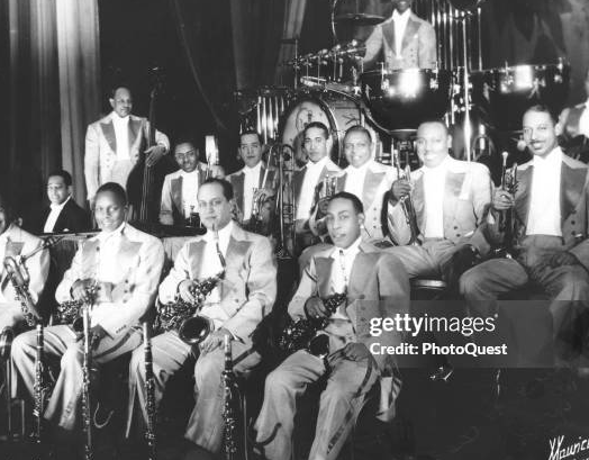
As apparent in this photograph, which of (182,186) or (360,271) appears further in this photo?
(182,186)

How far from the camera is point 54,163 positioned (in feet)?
19.4

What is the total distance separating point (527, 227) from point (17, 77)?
14.4 feet

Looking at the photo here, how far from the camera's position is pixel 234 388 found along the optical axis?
3328 mm

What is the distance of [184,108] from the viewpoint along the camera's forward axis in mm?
7255

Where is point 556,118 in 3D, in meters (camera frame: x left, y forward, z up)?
(-1.72, 4.29, 0.73)

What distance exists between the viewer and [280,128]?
6383mm

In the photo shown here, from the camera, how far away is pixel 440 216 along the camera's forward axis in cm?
434

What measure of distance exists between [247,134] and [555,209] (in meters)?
2.80

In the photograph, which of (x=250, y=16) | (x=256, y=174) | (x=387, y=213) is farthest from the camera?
(x=250, y=16)

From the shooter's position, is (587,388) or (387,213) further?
(387,213)

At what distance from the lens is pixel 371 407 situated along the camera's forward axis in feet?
11.0

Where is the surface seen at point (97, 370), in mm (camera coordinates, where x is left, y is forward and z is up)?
(1147, 3770, -817)

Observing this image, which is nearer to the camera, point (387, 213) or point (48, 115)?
point (387, 213)

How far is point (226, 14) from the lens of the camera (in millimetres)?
7282

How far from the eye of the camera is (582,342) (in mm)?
3657

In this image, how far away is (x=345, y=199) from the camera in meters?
3.58

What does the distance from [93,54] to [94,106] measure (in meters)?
0.46

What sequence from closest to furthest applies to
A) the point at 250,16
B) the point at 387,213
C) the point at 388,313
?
the point at 388,313 → the point at 387,213 → the point at 250,16

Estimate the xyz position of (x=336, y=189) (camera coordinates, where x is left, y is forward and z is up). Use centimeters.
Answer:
(-31, 481, 30)

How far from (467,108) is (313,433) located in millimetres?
2851

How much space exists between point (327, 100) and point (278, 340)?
2.91 m

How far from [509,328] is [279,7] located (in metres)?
4.77
